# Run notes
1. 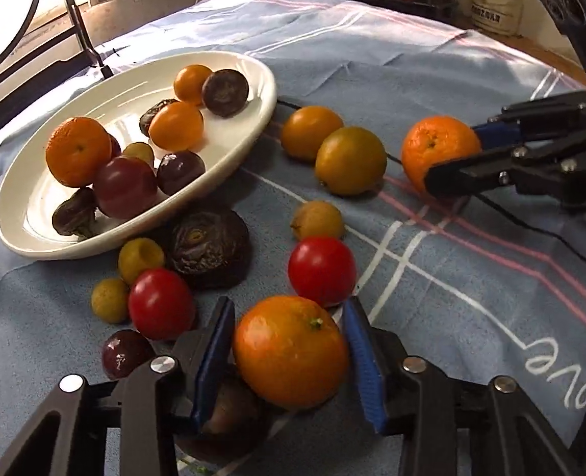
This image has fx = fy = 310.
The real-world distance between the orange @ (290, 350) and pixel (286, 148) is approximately 14 centimetres.
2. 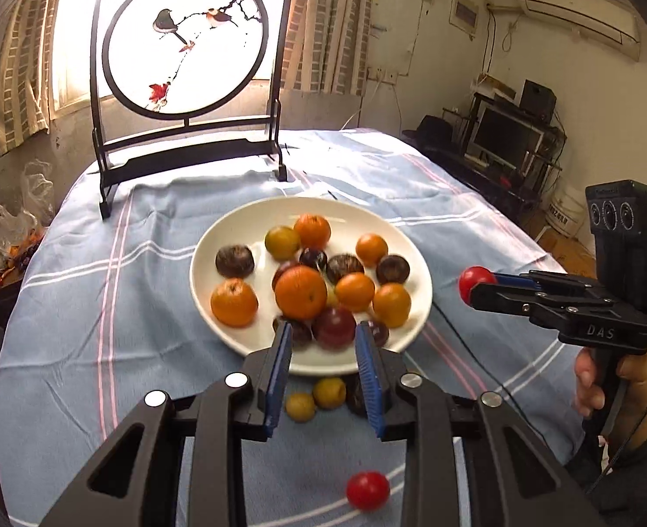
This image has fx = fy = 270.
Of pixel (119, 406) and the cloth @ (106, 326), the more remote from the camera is the cloth @ (106, 326).
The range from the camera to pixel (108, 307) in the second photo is 22 centimetres.
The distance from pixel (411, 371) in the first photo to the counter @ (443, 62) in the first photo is 34 centimetres.
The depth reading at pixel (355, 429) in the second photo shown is 18 centimetres.
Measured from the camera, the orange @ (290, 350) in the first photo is 9 centimetres away.
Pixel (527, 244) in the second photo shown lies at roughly 44 centimetres from the camera.
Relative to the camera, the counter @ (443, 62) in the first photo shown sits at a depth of 28 centimetres.
